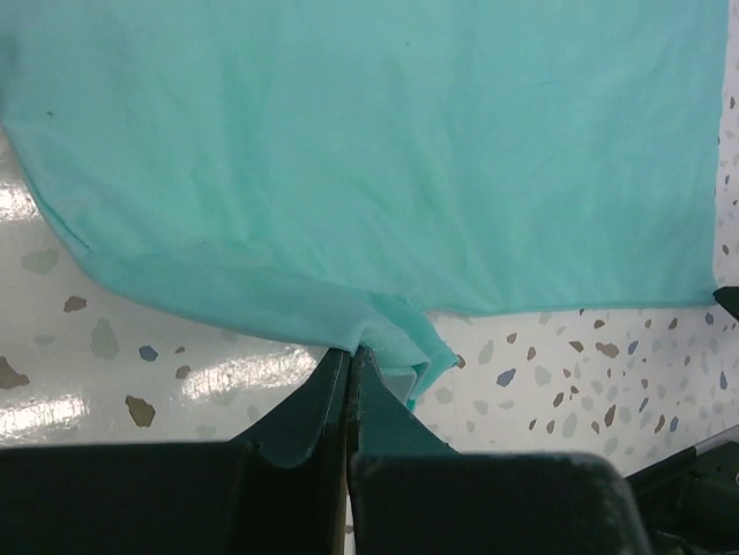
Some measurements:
pixel (x=224, y=178) z distance from camera: 251 millimeters
pixel (x=679, y=149) z distance from camera: 425 millimeters
d(pixel (x=168, y=219), pixel (x=23, y=57)): 95 millimeters
pixel (x=386, y=426) distance to camera: 83 millimeters
more distant: pixel (x=461, y=21) or pixel (x=23, y=57): Pixel (x=461, y=21)
pixel (x=168, y=219) distance to camera: 239 millimeters
sensor-to-pixel (x=181, y=318) distance: 244 millimeters
